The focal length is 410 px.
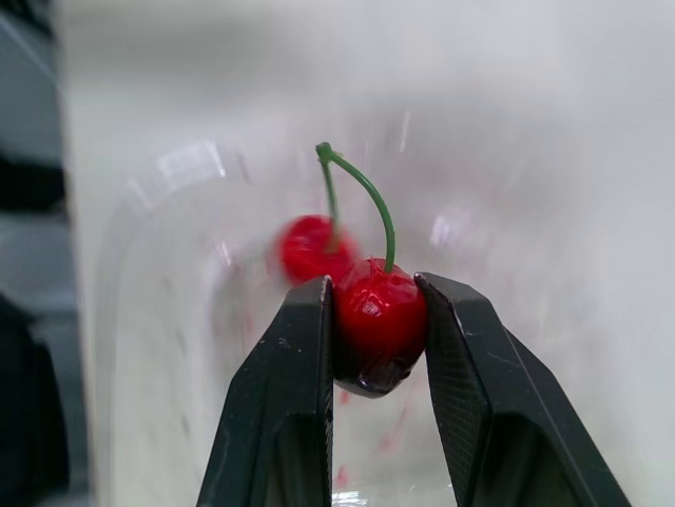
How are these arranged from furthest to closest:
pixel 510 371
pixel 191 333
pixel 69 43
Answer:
pixel 69 43 → pixel 191 333 → pixel 510 371

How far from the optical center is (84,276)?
0.211 meters

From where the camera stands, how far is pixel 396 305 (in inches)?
3.30

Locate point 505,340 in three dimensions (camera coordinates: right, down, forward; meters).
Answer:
(0.027, 0.015, 0.068)

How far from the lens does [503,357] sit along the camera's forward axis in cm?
6.5

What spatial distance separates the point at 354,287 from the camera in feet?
0.287

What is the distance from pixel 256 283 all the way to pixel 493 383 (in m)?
0.159

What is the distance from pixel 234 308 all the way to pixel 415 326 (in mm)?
138

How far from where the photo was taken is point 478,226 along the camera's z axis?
0.210 m

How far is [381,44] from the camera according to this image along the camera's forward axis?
9.52 inches

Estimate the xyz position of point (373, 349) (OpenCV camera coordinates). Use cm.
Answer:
(0.7, 1.9, 8.3)

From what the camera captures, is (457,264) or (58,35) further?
(58,35)

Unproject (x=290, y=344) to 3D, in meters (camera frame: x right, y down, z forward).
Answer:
(-0.008, 0.015, 0.068)

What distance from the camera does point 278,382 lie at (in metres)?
0.062

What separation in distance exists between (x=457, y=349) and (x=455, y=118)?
0.187m

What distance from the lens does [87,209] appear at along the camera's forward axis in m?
0.221

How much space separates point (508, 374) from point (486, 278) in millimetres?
148

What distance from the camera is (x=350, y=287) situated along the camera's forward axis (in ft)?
0.289

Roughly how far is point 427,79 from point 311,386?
0.709ft

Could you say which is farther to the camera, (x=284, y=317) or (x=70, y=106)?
(x=70, y=106)

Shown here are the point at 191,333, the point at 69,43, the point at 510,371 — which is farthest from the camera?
the point at 69,43

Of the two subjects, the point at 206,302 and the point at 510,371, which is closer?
the point at 510,371

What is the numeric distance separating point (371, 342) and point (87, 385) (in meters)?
0.176
